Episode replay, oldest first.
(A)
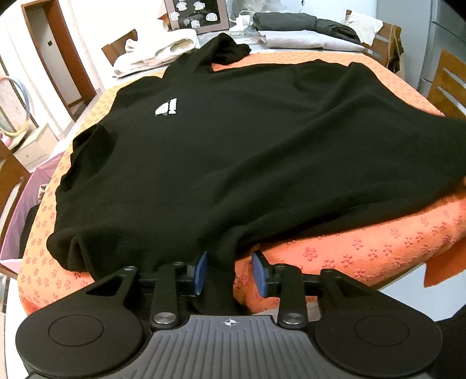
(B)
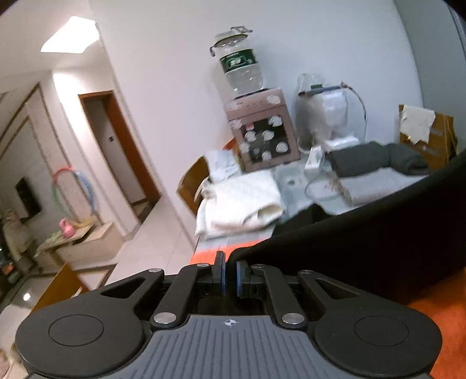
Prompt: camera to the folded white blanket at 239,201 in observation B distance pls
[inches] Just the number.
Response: 26.6

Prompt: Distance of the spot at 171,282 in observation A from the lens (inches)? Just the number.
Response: 3.2

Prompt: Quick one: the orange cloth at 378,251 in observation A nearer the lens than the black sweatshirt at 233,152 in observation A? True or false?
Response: true

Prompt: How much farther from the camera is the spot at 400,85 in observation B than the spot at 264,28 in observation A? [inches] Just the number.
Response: 14.4

